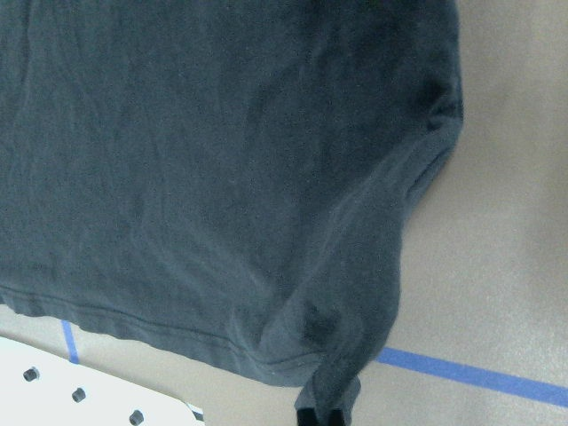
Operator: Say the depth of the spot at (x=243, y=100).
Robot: ~20.2 cm.
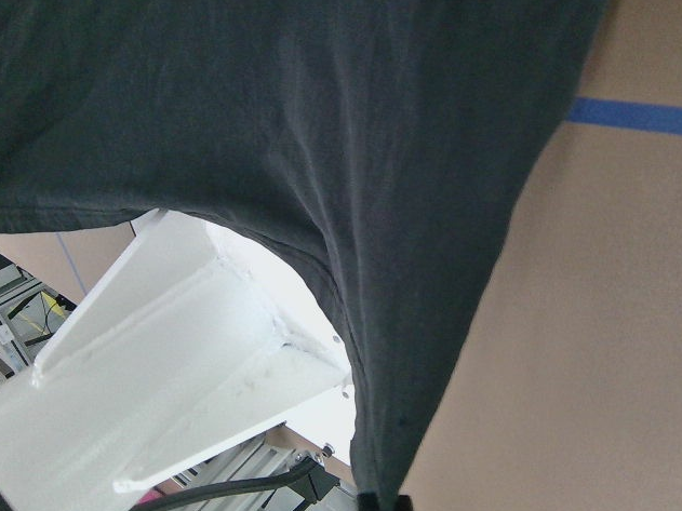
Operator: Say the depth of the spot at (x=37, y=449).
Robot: ~31.1 cm.
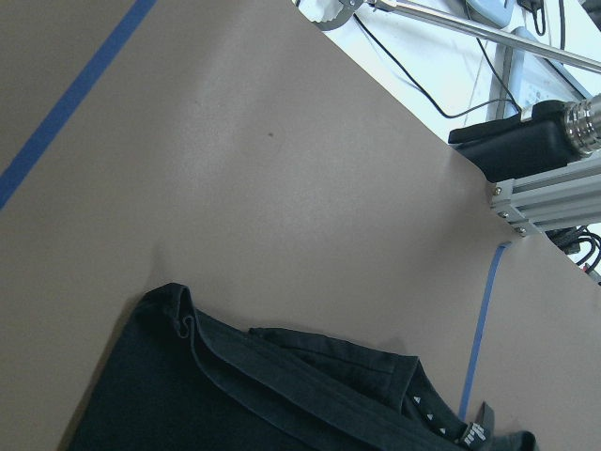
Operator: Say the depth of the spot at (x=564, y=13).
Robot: ~85.2 cm.
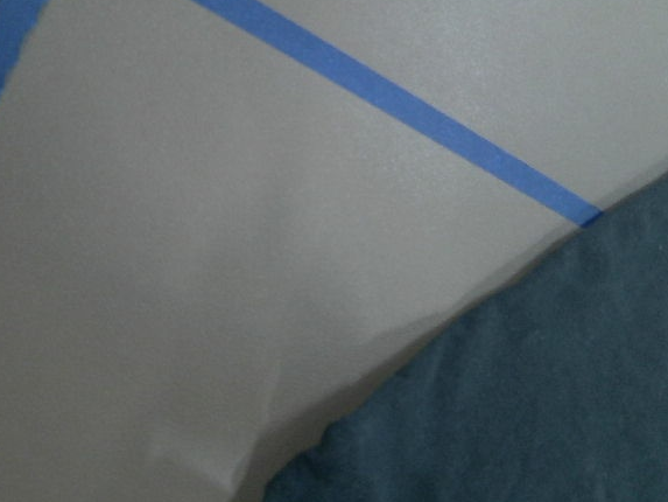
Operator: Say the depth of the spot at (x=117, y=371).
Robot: ~13.4 cm.
